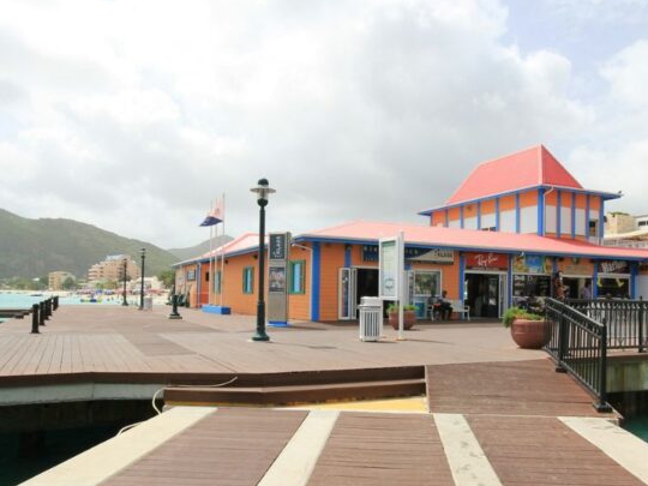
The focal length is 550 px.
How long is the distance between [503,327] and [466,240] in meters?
6.59

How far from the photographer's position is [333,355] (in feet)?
33.0

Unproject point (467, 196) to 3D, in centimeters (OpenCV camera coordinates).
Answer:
(1015, -320, 3844)

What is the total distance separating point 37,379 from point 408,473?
534 centimetres

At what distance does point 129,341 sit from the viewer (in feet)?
41.6

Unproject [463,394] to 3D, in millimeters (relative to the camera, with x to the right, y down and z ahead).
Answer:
(1906, 2064, 7206)

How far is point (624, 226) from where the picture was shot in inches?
3028

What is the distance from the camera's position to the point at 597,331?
733 cm

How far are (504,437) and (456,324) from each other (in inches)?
607

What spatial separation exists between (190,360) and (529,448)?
573 cm

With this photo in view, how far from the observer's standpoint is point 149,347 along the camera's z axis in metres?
11.3

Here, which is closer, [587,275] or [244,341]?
[244,341]

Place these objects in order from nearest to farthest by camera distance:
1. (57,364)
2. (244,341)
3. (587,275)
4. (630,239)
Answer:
(57,364)
(244,341)
(587,275)
(630,239)

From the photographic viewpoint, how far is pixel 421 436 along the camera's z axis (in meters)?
5.40

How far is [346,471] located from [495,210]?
32253 mm

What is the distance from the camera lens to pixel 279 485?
157 inches

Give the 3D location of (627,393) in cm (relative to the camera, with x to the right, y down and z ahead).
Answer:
(604, 299, 1043)

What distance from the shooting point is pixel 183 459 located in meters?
4.62

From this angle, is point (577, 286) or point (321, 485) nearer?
point (321, 485)

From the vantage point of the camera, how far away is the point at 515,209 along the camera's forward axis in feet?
108

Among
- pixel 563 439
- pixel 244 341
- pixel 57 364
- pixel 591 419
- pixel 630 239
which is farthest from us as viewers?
pixel 630 239

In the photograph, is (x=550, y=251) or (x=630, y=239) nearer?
(x=550, y=251)

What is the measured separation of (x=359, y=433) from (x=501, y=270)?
21.0 meters
